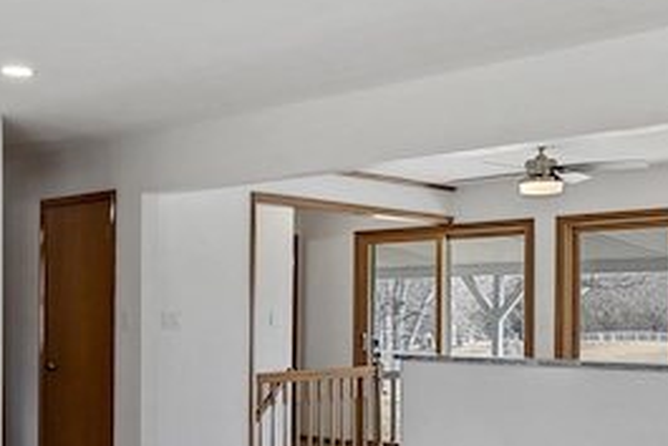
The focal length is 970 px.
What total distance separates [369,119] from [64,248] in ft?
9.09

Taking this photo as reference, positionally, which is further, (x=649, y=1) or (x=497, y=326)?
(x=497, y=326)

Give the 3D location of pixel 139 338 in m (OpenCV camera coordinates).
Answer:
(-1.25, 0.75, 6.15)

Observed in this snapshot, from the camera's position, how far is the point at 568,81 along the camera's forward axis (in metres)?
4.38

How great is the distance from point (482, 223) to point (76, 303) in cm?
371

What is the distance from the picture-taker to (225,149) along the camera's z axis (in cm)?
581

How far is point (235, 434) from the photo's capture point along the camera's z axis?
6920 millimetres

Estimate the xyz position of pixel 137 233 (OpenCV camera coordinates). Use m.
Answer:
(-1.28, 0.07, 6.25)

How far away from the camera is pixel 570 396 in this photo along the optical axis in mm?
4326

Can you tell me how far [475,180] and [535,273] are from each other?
94 cm

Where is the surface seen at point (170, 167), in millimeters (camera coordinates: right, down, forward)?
(-1033, -343, 6124)

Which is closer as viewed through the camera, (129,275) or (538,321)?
(129,275)

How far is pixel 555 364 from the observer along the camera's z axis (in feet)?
14.4

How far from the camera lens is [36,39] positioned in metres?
4.15

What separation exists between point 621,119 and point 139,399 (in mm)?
3439

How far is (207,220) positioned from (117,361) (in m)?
1.21

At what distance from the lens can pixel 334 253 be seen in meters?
9.90

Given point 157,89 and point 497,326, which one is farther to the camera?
point 497,326

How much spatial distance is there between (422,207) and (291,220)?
1.22m

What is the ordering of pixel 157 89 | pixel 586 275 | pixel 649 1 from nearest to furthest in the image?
pixel 649 1, pixel 157 89, pixel 586 275

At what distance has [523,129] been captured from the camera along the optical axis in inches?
177

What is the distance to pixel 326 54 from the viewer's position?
444 cm

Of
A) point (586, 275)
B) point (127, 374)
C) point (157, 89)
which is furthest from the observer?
point (586, 275)
